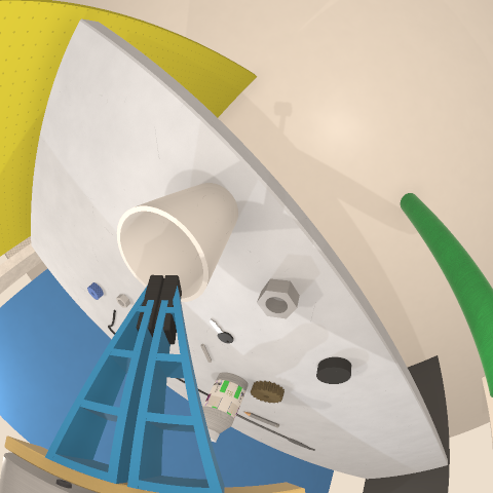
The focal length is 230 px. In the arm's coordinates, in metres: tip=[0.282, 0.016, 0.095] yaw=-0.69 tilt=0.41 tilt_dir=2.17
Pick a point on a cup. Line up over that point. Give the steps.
Cup: at (169, 244)
Spot straight below the gripper: (225, 219)
Gap right in the image ≈ -0.032 m
Gap up in the image ≈ -0.011 m
Image right, in the arm's axes = (cos(yaw), sin(yaw)) = (cos(-0.69), sin(-0.69)) = (0.771, -0.637)
Image up, in the arm's axes = (-sin(yaw), cos(yaw)) = (0.637, 0.771)
Move = gap right · image right + gap up · image up = -0.032 · (0.771, -0.637) + (-0.011) · (0.637, 0.771) = (-0.032, 0.012) m
New position = tip + move = (0.282, 0.016) + (-0.032, 0.012) = (0.250, 0.028) m
Length of the move = √((-0.032)² + 0.012²) = 0.034 m
Lined up before moving (within 0.02 m)? 0.034 ≥ 0.02, so no
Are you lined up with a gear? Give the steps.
Gear: at (267, 391)
Spot straight below the gripper: (225, 219)
Gap right in the image ≈ 0.071 m
Gap up in the image ≈ -0.255 m
Image right, in the arm's axes = (cos(yaw), sin(yaw)) = (cos(-0.69), sin(-0.69)) = (0.771, -0.637)
Image up, in the arm's axes = (-sin(yaw), cos(yaw)) = (0.637, 0.771)
Move = gap right · image right + gap up · image up = 0.071 · (0.771, -0.637) + (-0.255) · (0.637, 0.771) = (-0.108, -0.242) m
New position = tip + move = (0.282, 0.016) + (-0.108, -0.242) = (0.174, -0.226) m
Length of the move = √((-0.108)² + (-0.242)²) = 0.265 m
Lined up (within 0.02 m)? 0.265 ≥ 0.02, so no
